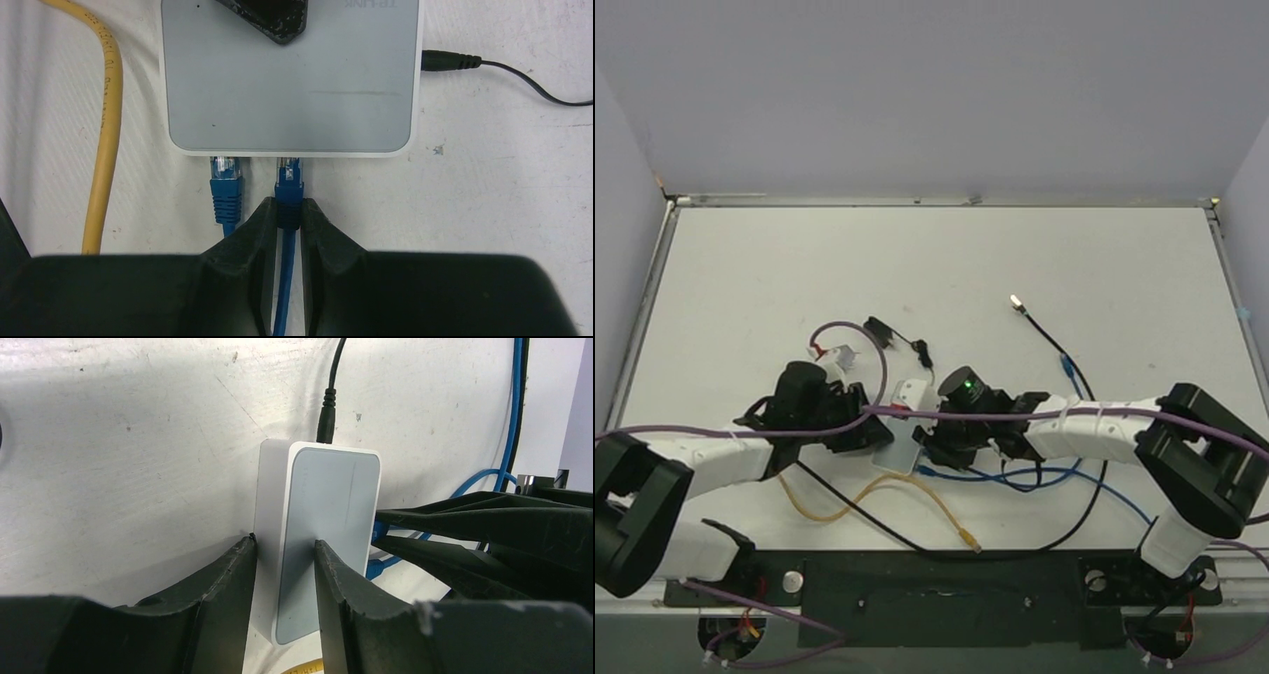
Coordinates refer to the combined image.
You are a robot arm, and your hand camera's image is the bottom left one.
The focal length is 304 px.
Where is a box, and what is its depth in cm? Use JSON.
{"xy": [329, 520], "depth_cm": 15.4}
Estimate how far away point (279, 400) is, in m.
0.144
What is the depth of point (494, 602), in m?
0.033
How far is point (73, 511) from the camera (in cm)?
10.2
